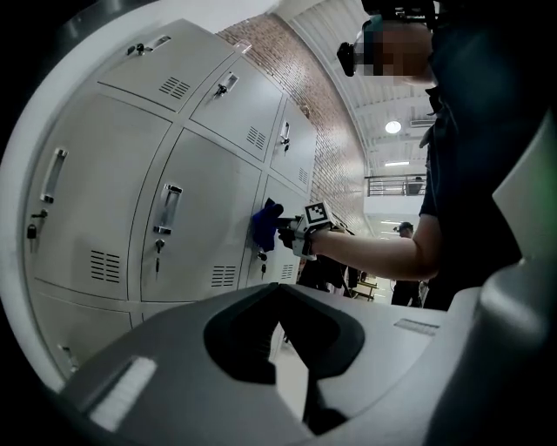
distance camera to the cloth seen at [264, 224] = 398 mm
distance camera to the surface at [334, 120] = 2274 mm
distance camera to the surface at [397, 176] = 4050 mm
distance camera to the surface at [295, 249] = 372 mm
